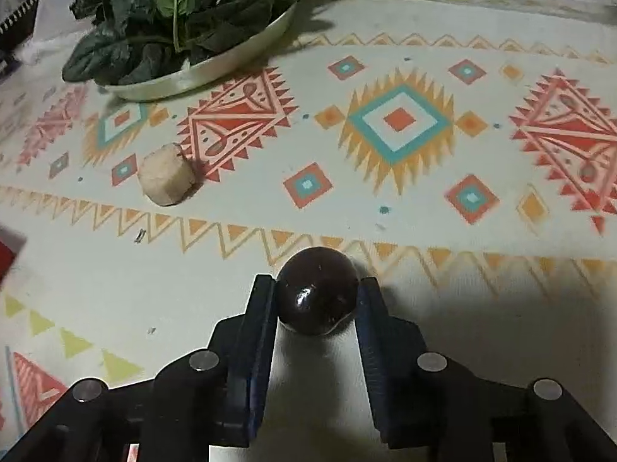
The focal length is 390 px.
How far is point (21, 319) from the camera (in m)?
0.15
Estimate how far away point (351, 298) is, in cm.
11.8
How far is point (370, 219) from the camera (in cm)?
15.2
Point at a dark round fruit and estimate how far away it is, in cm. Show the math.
Pixel: (315, 285)
Edges: (317, 247), (317, 334)
Span in pixels = 334 − 247 = 87 px
Actual span ≈ 2.8 cm
Distance = focal length × actual span / span in pixels = 390 × 2.8 / 87 = 12.6 cm
